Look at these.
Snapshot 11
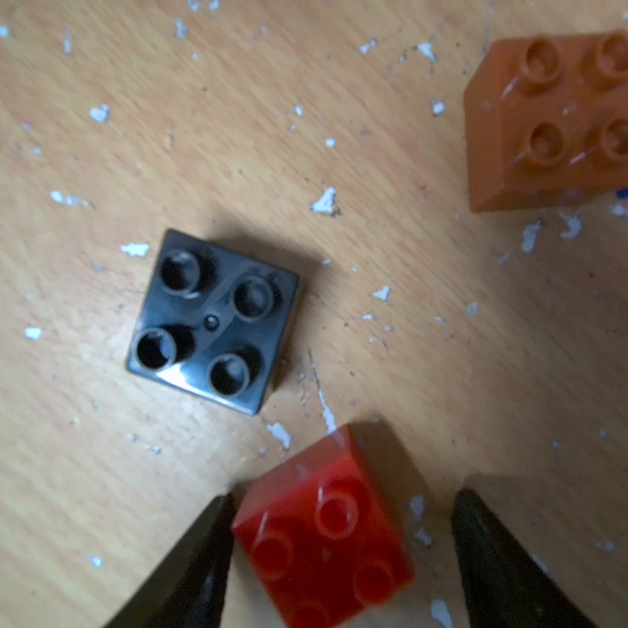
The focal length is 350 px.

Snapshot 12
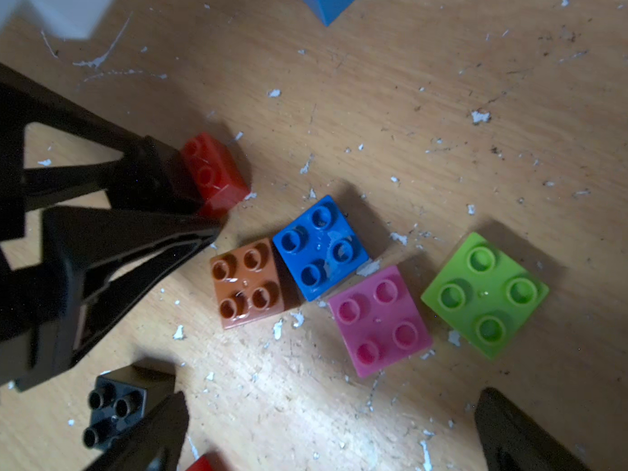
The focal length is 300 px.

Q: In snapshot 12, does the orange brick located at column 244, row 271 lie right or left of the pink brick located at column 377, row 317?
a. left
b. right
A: a. left
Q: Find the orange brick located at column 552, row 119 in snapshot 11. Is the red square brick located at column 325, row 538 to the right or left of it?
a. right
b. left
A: b. left
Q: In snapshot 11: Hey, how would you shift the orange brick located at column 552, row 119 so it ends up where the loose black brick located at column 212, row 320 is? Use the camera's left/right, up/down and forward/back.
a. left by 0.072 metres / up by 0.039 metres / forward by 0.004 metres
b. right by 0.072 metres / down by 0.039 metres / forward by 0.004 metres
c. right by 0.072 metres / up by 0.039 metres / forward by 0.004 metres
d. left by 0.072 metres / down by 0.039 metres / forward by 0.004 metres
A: d. left by 0.072 metres / down by 0.039 metres / forward by 0.004 metres
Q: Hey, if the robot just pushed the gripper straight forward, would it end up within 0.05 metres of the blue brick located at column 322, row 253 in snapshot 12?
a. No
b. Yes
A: b. Yes
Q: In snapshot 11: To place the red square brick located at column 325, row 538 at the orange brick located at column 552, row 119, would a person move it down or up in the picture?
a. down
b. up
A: b. up
